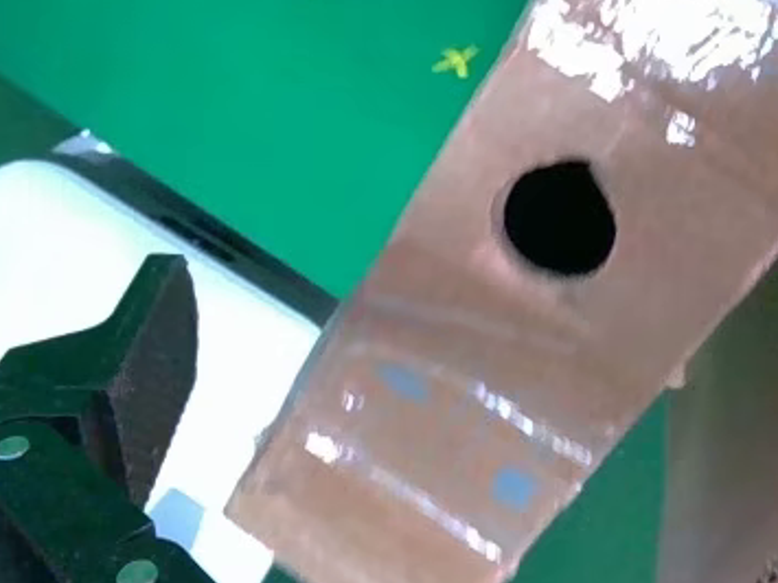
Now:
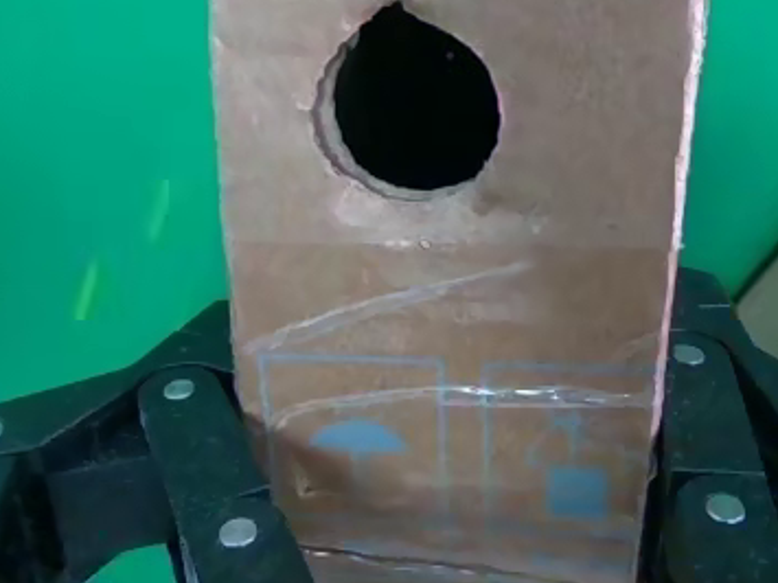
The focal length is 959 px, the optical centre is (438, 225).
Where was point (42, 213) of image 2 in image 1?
out of view
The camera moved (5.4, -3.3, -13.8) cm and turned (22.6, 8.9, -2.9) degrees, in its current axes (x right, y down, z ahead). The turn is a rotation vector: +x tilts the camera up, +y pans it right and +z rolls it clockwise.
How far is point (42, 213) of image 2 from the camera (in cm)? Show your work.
In image 1: out of view, so can't triangulate
Depth ≈ 51.0 cm
